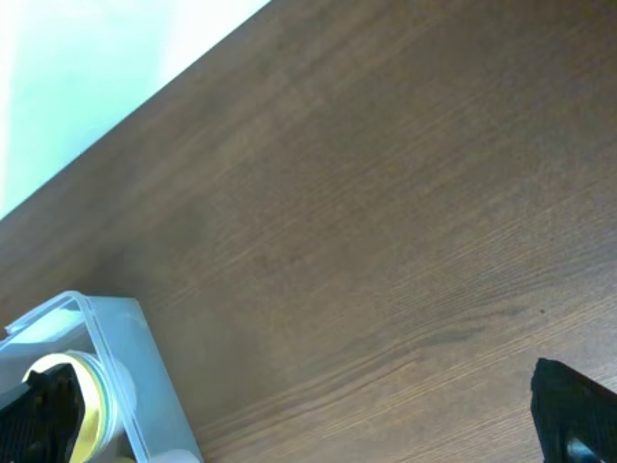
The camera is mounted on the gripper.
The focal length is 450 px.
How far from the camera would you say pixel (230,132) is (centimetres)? 51.3 centimetres
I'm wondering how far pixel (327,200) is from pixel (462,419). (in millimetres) 240 millimetres
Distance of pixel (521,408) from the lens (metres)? 0.387 metres
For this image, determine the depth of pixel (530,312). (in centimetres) 39.2 centimetres
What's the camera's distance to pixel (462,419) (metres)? 0.402 metres
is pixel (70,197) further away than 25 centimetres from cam yes
